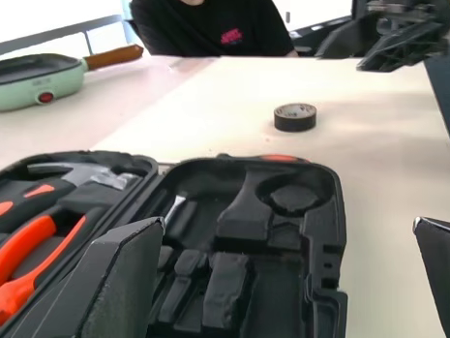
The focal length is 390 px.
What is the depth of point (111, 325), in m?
0.07
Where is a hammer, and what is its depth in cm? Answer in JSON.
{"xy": [2, 217], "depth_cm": 26.7}
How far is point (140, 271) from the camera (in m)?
0.09
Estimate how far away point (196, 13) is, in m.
1.02
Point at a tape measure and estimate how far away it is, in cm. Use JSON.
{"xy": [292, 117], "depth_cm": 44.0}
